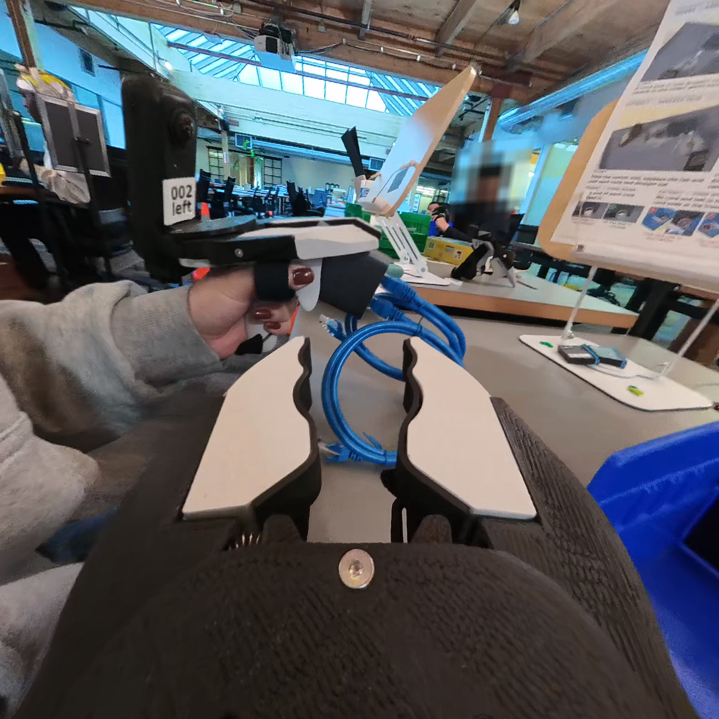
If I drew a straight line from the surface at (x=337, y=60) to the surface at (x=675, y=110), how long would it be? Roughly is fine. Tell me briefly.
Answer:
Around 624 cm, point to point.
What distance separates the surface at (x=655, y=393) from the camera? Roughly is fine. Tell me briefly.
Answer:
I'd say 42 cm.
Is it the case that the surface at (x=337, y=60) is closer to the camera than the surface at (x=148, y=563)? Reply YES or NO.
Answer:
NO
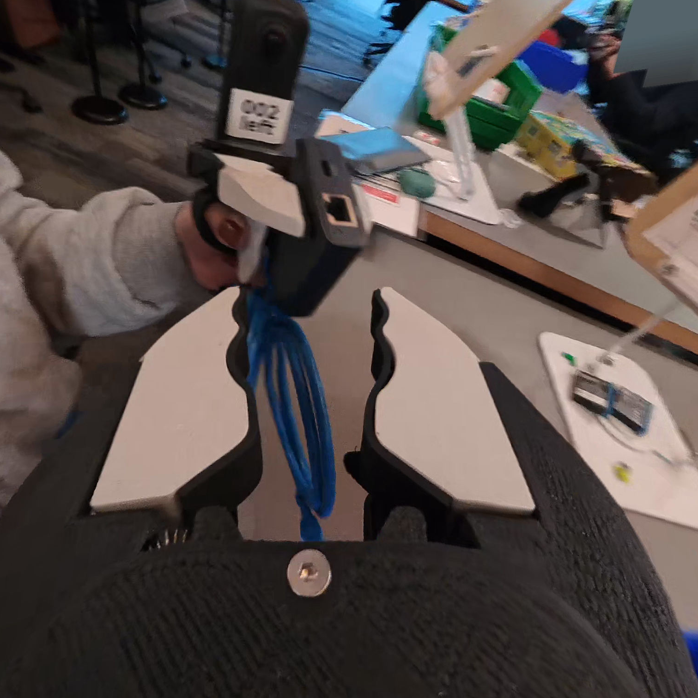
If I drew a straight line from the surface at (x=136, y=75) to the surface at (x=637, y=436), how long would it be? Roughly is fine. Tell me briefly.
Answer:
Around 274 cm, point to point.
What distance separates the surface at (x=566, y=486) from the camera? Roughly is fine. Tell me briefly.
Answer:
I'd say 7 cm.
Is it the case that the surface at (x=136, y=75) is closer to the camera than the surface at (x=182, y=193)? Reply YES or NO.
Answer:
NO
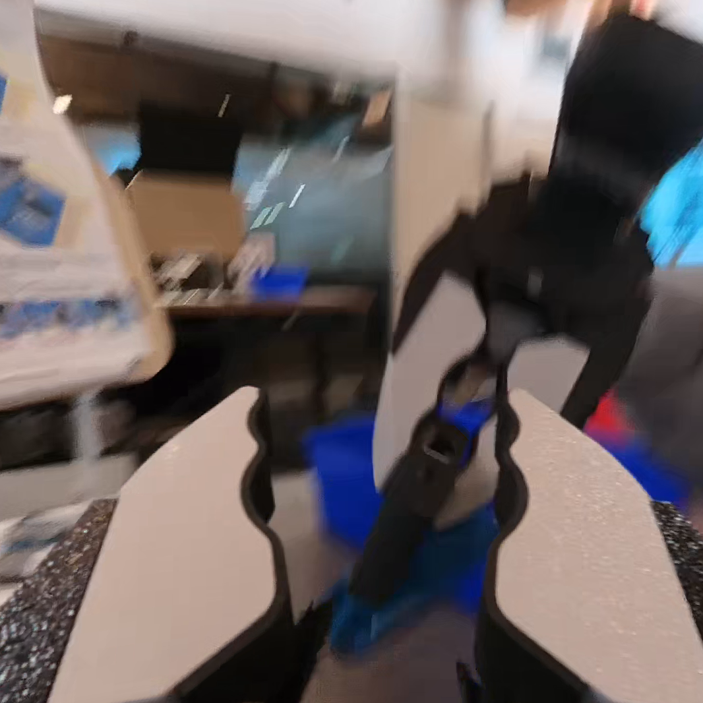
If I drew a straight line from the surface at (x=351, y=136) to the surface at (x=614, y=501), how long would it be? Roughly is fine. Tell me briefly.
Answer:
Around 462 cm, point to point.
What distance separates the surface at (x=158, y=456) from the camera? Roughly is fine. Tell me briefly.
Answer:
I'd say 10 cm.
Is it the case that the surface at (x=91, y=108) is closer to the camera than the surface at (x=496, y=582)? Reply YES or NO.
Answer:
NO
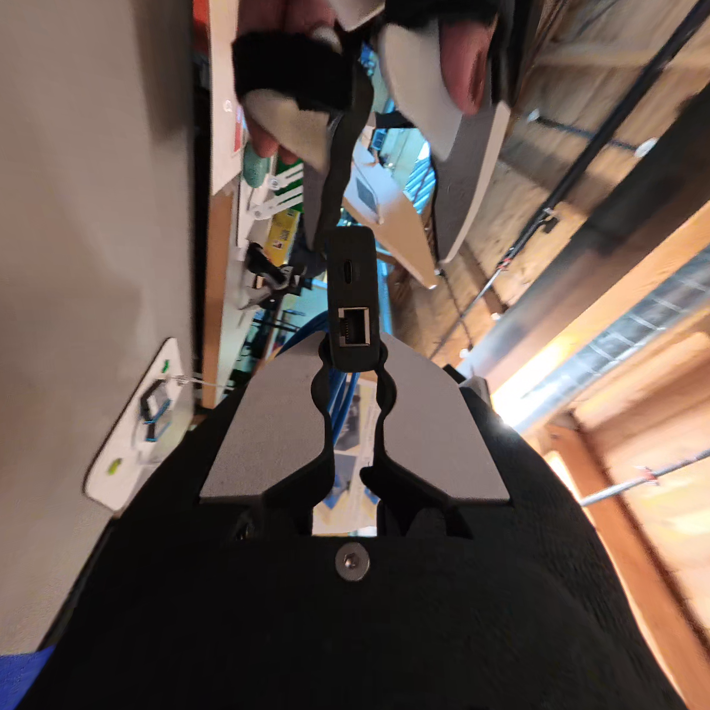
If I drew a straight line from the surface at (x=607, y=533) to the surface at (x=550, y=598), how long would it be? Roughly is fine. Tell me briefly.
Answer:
Around 267 cm, point to point.
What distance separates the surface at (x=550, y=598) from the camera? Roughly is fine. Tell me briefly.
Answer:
I'd say 5 cm.
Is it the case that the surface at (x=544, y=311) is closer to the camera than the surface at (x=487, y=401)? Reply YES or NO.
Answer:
NO
